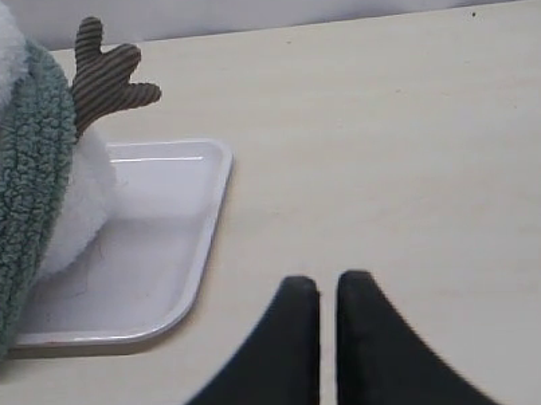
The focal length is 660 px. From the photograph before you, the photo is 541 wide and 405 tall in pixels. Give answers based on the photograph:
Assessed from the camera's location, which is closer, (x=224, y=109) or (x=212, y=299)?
(x=212, y=299)

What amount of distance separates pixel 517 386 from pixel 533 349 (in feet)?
0.08

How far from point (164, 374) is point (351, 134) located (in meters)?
0.24

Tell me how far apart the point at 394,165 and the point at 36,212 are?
0.794 feet

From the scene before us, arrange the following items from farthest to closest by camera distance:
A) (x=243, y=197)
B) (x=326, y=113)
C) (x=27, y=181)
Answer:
(x=326, y=113) > (x=243, y=197) > (x=27, y=181)

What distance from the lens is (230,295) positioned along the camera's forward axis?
38.2 centimetres

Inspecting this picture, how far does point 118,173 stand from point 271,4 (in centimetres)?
28.4

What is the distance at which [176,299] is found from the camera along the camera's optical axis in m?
0.38

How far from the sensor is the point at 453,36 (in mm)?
615

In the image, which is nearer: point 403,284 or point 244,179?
point 403,284

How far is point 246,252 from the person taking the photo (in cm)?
41.0

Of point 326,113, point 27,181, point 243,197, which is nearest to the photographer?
point 27,181

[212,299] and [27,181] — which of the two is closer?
[27,181]

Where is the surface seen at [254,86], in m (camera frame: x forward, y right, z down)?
(0.586, -0.014, -0.104)

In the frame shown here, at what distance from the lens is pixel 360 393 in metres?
0.08

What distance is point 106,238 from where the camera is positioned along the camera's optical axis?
43.5 cm

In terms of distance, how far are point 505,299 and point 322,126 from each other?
0.710 ft

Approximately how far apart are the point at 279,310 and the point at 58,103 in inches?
10.84

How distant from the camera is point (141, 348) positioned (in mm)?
360

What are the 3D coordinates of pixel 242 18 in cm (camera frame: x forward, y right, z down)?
(69.0, -3.0, -19.5)

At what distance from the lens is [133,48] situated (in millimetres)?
370

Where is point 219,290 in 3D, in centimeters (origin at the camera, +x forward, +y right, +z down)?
(38.7, -2.9, 5.1)

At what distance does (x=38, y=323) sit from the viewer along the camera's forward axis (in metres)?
0.38
